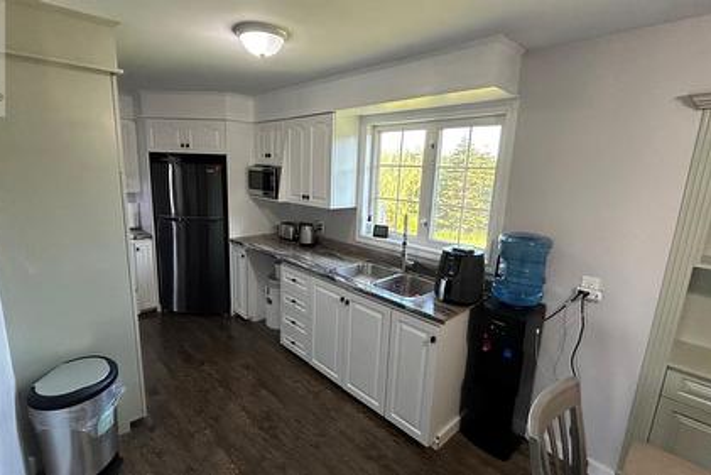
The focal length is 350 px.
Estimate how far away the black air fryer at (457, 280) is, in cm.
210.0
